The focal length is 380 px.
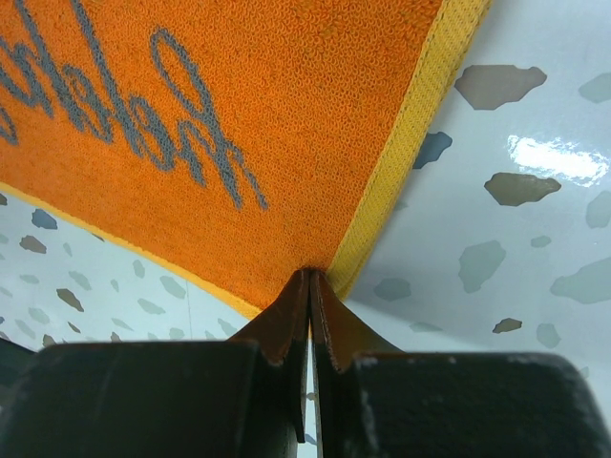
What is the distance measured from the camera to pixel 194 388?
31mm

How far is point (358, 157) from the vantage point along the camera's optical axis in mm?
116

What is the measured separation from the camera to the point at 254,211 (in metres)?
0.14

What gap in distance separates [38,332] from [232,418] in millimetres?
305

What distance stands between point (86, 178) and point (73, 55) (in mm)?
52

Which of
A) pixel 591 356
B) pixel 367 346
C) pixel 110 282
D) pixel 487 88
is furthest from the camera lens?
pixel 110 282

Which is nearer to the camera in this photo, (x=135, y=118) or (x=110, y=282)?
(x=135, y=118)

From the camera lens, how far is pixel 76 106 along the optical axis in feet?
0.46

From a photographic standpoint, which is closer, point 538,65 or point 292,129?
point 538,65

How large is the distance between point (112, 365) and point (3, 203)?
8.82 inches

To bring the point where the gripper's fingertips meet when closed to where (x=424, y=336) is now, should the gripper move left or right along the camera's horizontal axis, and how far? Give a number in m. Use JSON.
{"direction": "right", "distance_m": 0.046}

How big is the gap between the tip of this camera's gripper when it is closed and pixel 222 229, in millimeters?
40

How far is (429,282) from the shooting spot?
136 mm

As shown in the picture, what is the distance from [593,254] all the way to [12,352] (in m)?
0.38

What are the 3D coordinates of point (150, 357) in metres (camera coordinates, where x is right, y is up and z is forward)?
(-0.014, -0.011, 0.033)

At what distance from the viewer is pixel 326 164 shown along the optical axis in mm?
120

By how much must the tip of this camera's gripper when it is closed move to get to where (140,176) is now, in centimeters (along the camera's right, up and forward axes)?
(-6.8, 4.1, 0.0)

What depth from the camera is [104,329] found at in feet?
0.76

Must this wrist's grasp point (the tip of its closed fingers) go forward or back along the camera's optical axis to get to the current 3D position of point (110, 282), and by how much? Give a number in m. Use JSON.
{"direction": "forward", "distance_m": 0.053}

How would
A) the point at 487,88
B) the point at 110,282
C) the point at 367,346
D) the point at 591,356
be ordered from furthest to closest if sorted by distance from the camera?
1. the point at 110,282
2. the point at 591,356
3. the point at 487,88
4. the point at 367,346

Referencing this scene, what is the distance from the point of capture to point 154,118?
132 mm

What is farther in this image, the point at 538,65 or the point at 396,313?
the point at 396,313

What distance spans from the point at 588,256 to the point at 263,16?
0.12 metres

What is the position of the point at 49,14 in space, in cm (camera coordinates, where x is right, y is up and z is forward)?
(-8.8, 7.4, 12.4)

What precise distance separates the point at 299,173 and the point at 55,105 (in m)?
0.10

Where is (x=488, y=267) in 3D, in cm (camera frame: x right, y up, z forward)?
(5.9, -1.1, 12.5)

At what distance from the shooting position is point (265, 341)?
80 millimetres
